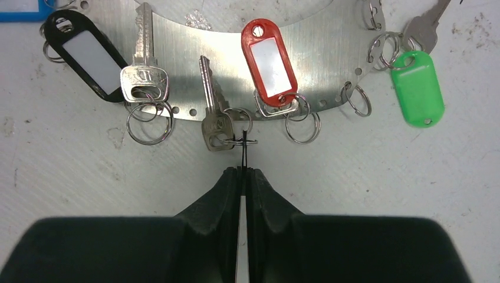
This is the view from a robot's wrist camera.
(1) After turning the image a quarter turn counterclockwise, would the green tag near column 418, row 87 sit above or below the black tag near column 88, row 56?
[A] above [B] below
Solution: [A]
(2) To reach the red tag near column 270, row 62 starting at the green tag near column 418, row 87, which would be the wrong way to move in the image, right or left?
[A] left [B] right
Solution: [B]
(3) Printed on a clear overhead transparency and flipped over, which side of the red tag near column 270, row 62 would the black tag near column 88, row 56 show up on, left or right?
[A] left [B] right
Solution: [B]
